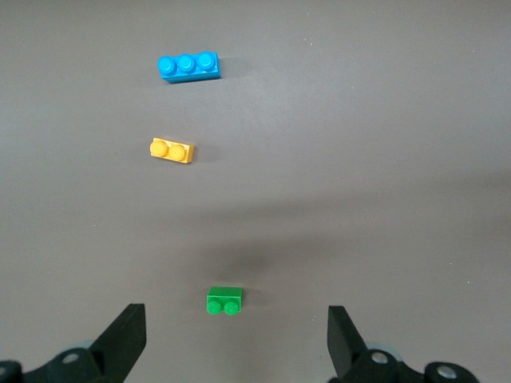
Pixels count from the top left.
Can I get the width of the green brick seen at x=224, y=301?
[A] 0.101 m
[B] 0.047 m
[B]
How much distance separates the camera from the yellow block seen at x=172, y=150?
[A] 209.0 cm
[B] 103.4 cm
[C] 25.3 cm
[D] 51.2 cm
[D]
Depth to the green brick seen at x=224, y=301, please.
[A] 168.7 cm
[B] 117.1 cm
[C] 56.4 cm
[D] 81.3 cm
[C]
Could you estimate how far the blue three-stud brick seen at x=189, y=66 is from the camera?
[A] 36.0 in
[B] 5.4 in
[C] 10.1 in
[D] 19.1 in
[D]
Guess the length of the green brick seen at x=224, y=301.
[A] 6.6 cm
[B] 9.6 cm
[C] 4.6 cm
[A]
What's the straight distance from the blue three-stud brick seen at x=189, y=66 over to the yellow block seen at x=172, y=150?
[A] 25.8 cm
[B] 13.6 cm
[B]
